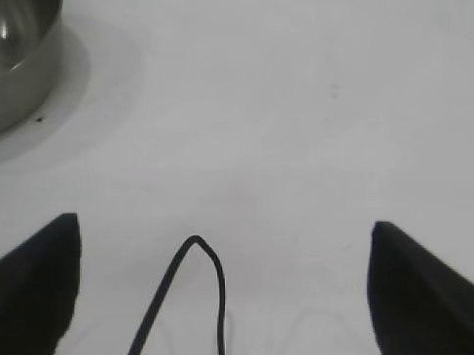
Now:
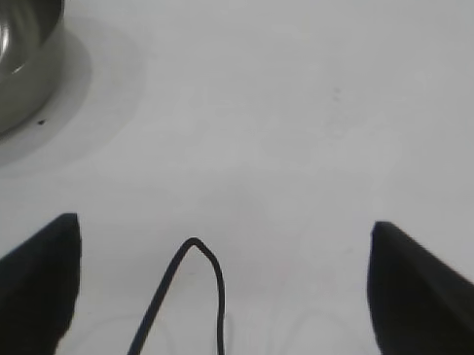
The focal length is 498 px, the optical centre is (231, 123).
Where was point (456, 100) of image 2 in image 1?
[457, 98]
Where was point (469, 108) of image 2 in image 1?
[470, 106]
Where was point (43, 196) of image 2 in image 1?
[42, 195]
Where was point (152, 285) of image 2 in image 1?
[152, 284]
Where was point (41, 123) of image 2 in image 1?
[39, 120]
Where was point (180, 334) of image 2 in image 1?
[180, 332]
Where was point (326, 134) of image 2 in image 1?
[326, 132]
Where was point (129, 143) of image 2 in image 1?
[129, 141]
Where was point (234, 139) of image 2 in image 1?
[233, 137]
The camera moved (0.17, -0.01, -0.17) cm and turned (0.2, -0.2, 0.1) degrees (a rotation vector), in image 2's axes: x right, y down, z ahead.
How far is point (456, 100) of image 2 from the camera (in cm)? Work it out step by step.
Match in image 1: (457, 98)
Lens distortion: small
Without the rotation = (457, 98) rotated by (-0.2, 0.2, -0.1) degrees = (459, 99)
Disparity in x = 459 - 456 = 3 px, too small to triangulate
Depth: about 42.2 cm
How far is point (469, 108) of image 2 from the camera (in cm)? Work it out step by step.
Match in image 1: (470, 106)
Lens distortion: small
Without the rotation = (470, 106) rotated by (-0.2, 0.2, -0.1) degrees = (472, 107)
Disparity in x = 472 - 469 = 3 px, too small to triangulate
Depth: about 41.5 cm
